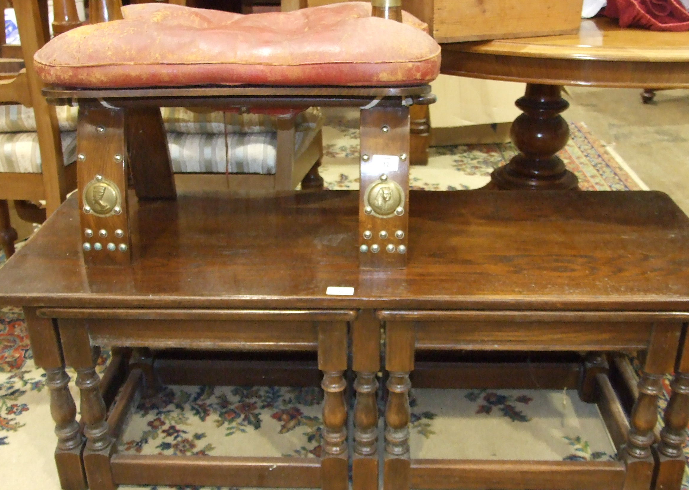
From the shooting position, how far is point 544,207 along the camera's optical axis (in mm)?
1344

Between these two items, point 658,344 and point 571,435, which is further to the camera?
point 571,435

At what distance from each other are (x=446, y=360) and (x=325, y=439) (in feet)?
1.27

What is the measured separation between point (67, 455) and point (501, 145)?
220 centimetres

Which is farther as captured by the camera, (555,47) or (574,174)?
(574,174)

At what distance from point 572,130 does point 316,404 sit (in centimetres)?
212

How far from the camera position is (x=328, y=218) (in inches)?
51.4

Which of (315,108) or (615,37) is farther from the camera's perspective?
(315,108)

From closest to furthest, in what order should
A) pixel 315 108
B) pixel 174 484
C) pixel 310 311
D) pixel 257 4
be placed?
pixel 310 311 < pixel 174 484 < pixel 315 108 < pixel 257 4

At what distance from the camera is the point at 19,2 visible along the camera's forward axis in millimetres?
1448

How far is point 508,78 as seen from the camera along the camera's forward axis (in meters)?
1.13

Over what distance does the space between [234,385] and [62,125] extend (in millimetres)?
679

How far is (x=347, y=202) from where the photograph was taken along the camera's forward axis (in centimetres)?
137

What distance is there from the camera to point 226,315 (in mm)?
1078

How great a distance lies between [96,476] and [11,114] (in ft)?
2.68

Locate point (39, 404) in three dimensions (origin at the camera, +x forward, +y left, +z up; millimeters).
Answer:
(1506, 621, -327)

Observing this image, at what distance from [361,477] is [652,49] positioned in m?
0.82

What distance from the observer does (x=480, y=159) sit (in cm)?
281

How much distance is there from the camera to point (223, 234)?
1.25 metres

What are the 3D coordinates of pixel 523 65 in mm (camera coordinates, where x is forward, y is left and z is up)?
(1117, -278, 278)

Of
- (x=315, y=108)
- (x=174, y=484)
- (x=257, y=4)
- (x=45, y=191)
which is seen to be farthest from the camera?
(x=257, y=4)

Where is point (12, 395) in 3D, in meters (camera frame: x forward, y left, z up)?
(1.53, 0.69, -0.31)

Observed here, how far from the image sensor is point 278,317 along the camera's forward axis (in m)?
1.07
